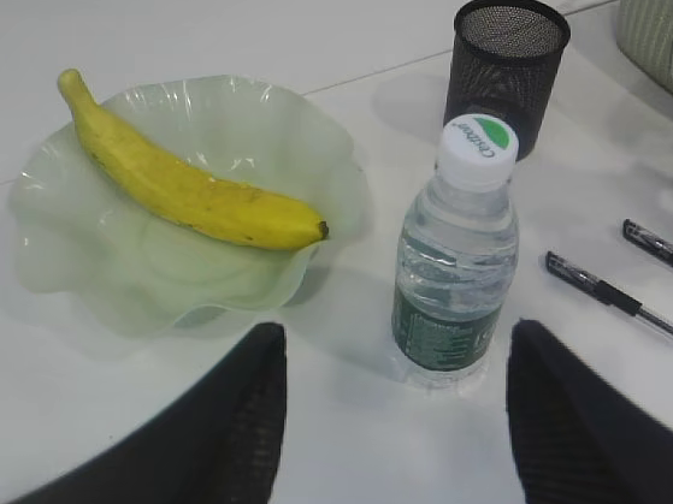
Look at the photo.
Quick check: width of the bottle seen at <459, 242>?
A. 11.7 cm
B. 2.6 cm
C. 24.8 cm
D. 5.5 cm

D.

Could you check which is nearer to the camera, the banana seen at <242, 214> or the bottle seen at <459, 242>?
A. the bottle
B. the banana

A.

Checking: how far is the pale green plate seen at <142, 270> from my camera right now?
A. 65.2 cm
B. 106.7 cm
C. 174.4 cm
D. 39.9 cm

D.

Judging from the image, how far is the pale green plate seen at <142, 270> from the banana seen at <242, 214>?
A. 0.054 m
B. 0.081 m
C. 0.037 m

B.

